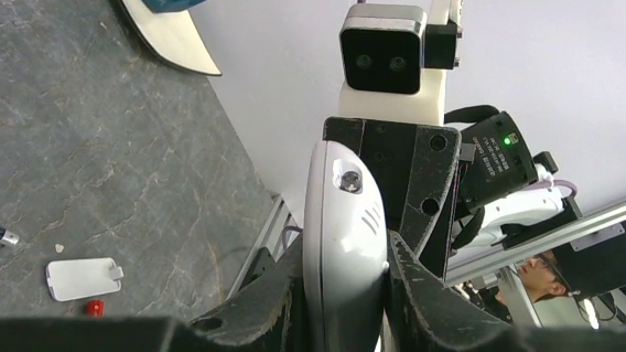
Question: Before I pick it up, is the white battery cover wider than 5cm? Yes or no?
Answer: No.

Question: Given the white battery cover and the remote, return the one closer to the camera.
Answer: The remote.

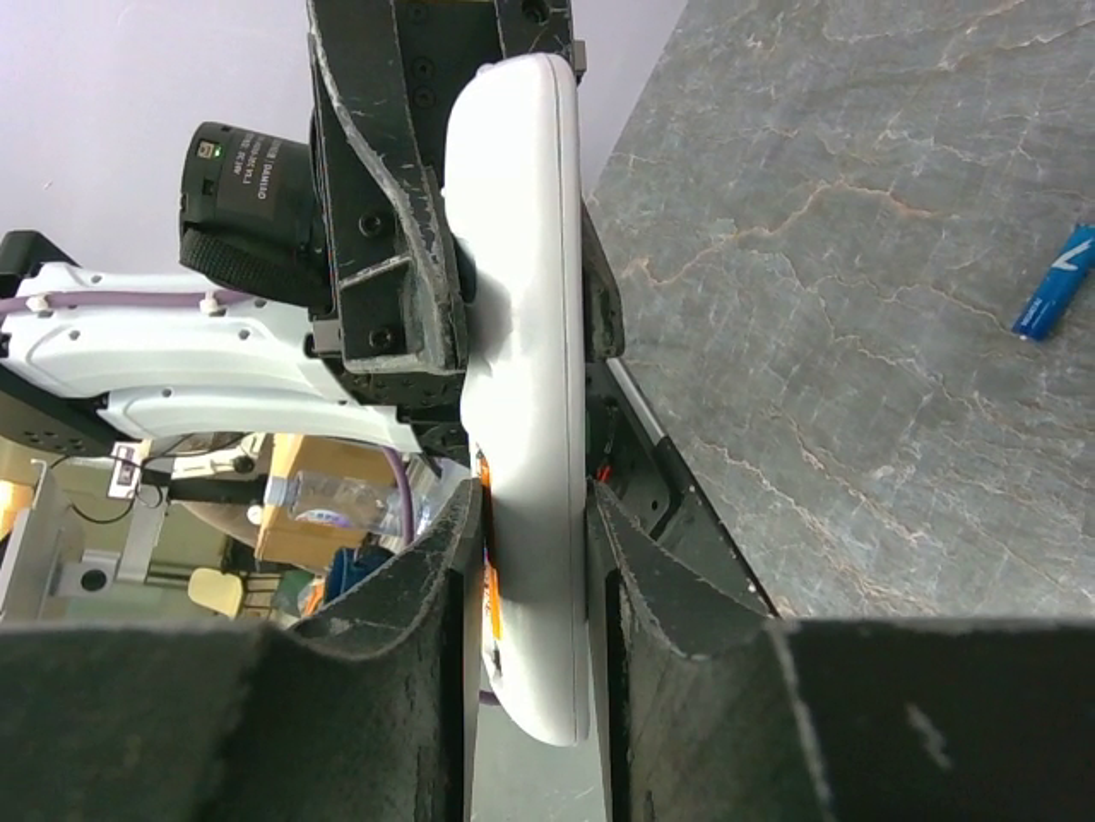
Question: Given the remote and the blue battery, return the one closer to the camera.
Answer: The remote.

